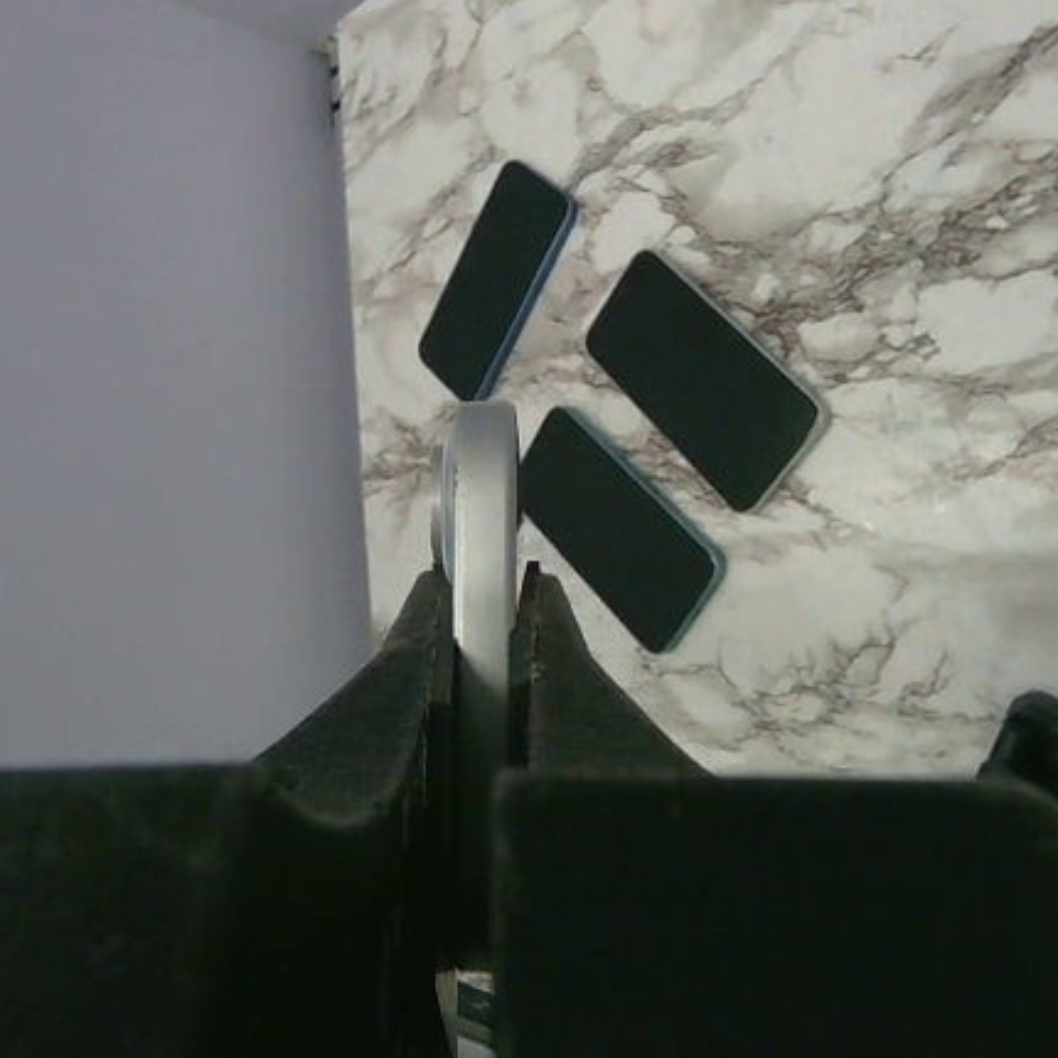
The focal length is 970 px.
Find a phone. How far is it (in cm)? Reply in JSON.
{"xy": [517, 234], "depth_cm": 59.5}
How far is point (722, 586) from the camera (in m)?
0.496
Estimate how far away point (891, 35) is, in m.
0.437
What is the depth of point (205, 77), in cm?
72.6
